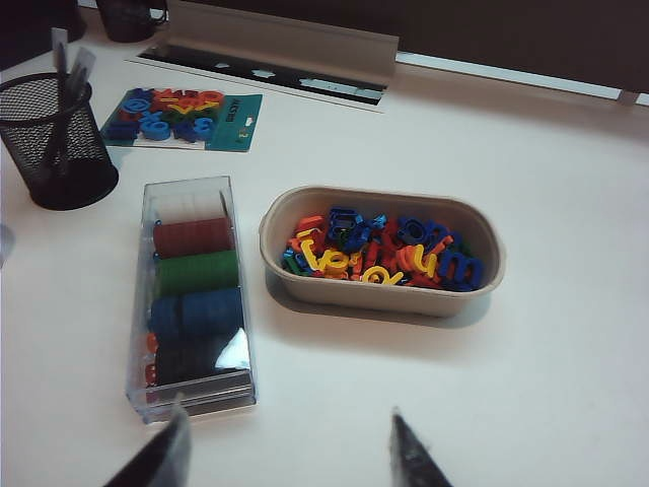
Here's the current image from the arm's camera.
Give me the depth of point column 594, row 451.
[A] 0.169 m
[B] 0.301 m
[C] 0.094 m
[B]
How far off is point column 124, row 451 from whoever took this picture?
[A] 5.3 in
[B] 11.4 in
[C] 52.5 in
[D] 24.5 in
[B]
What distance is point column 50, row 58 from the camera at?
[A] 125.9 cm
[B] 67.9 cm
[B]
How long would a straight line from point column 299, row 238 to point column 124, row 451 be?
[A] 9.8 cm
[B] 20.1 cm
[B]
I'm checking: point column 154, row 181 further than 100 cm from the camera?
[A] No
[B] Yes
[A]
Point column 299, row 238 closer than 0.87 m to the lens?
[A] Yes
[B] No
[A]
